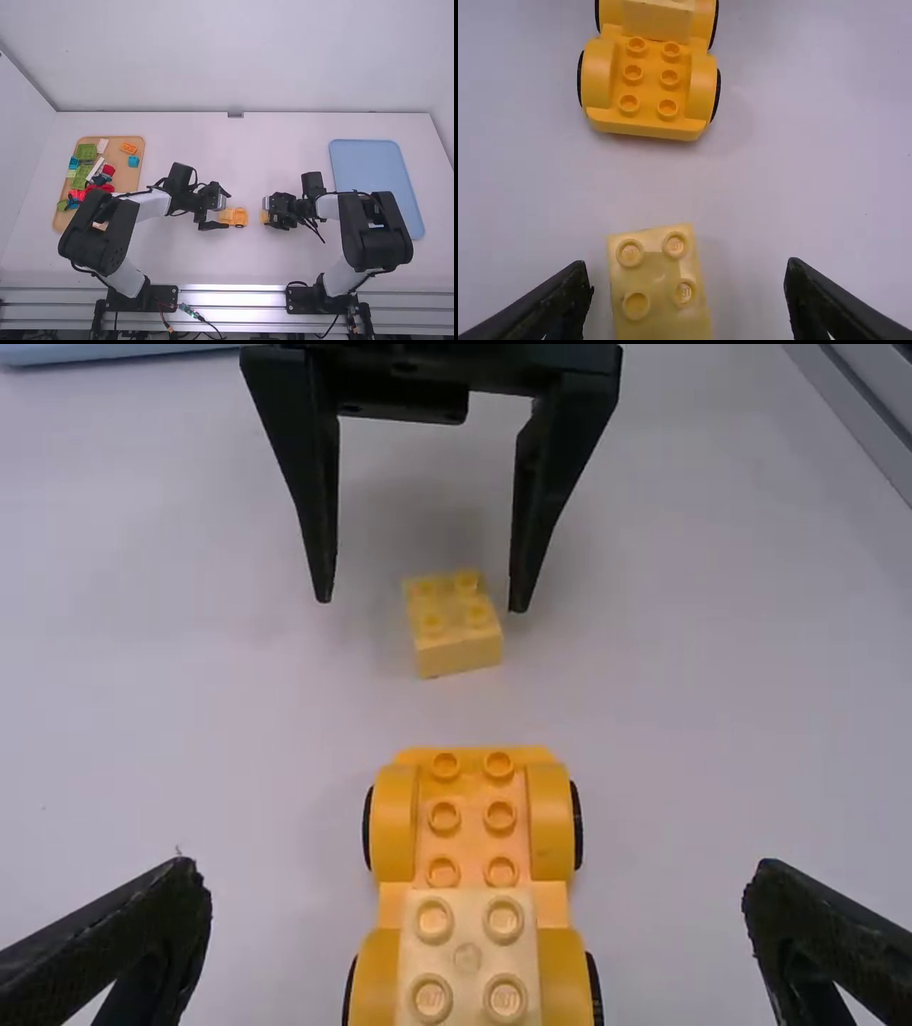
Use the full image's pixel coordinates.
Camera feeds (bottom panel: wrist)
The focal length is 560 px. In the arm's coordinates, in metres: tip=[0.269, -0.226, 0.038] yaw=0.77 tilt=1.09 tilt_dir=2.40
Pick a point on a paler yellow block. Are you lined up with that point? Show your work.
Paler yellow block: pixel (467, 957)
Spot straight below the gripper: (489, 939)
Gap right in the image ~ -0.005 m
Gap up in the image ~ -0.004 m
Image right, in the arm's axes = (cos(yaw), sin(yaw)) = (cos(0.77), sin(0.77)) = (0.718, 0.696)
Image up, in the arm's axes = (-sin(yaw), cos(yaw)) = (-0.696, 0.718)
Move = gap right * image right + gap up * image up = -0.005 * (0.718, 0.696) + (-0.004) * (-0.696, 0.718) = (-0.001, -0.006) m
New position = tip + move = (0.269, -0.226) + (-0.001, -0.006) = (0.268, -0.232) m
Distance to move = sqrt((-0.001)**2 + (-0.006)**2) = 0.006 m
Lined up (within 0.02 m)? 0.006 < 0.02, so yes
